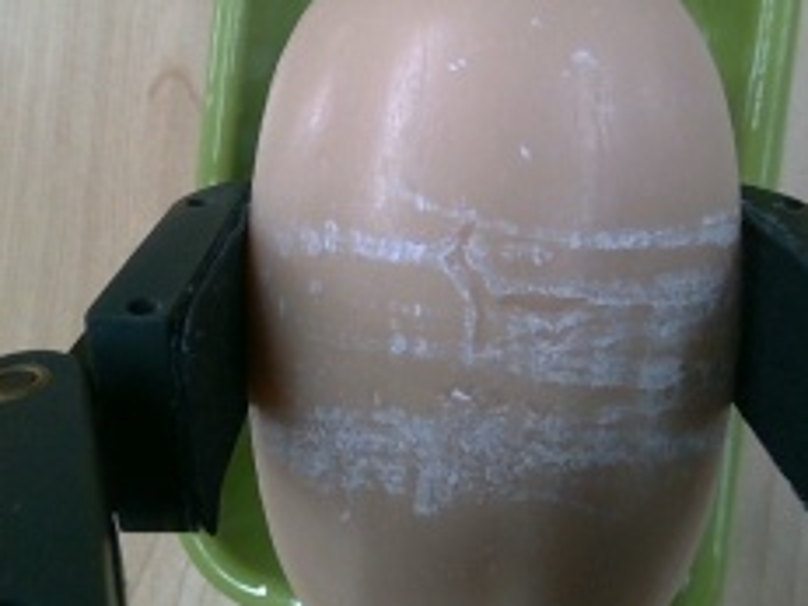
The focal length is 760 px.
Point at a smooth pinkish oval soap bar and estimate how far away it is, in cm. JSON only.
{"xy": [494, 190], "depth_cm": 7.0}
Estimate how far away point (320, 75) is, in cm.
7.8
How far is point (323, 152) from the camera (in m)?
0.075
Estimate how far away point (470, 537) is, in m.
0.075
